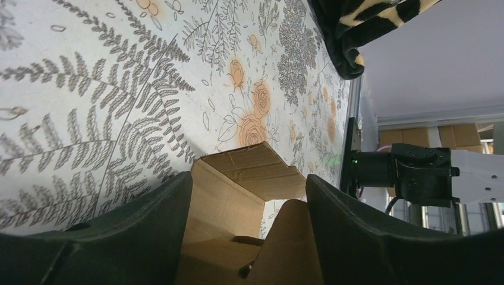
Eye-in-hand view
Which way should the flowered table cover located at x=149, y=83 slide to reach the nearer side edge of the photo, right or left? Left.
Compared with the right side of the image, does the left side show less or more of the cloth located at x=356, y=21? Less.
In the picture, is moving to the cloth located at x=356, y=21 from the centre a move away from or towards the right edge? Towards.
